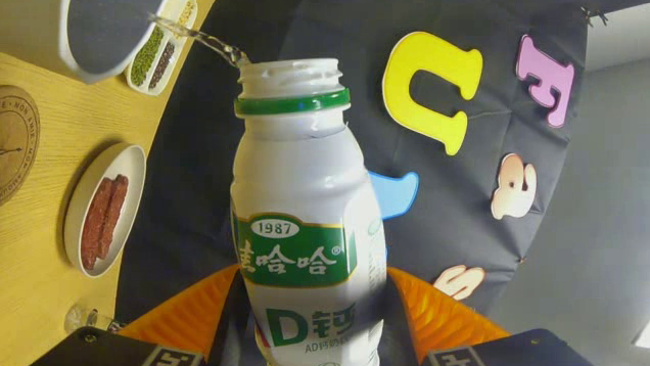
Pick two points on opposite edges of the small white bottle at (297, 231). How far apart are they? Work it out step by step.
True size ≈ 5.2 cm
Edge pixels: (233, 240), (382, 221)
Size in pixels = sqrt((382 - 233)^2 + (240 - 221)^2) = 150 px
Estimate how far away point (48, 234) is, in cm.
24.3
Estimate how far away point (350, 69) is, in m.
0.838
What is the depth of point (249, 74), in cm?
10.4
